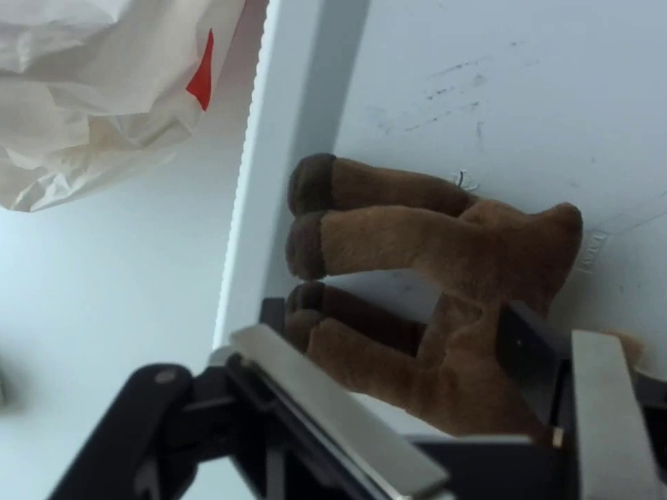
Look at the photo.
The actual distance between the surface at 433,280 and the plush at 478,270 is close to 0.7 inches.
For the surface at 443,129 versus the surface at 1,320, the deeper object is the surface at 1,320.
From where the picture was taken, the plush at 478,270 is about 8.1 inches away.
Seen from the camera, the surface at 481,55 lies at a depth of 8.6 inches.
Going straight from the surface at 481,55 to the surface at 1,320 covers 22.2 inches.
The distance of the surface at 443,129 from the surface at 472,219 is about 1.8 inches.
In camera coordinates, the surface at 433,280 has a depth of 8.2 inches.
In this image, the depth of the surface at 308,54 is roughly 8.8 inches.
